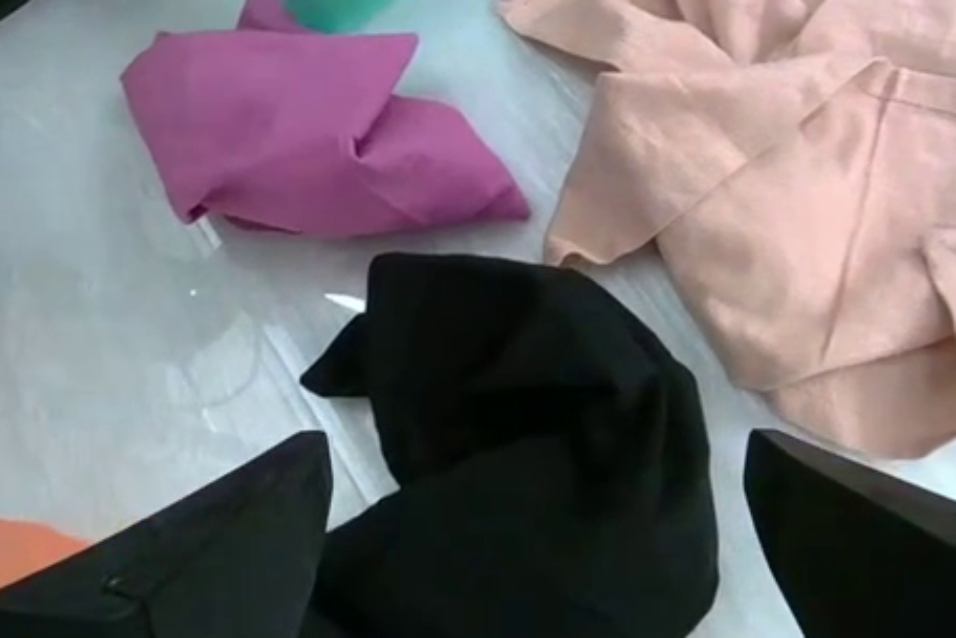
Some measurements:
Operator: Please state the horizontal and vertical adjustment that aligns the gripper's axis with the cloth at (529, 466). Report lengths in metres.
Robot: right: 0.008 and down: 0.070
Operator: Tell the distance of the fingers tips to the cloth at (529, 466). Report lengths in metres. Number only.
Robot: 0.134
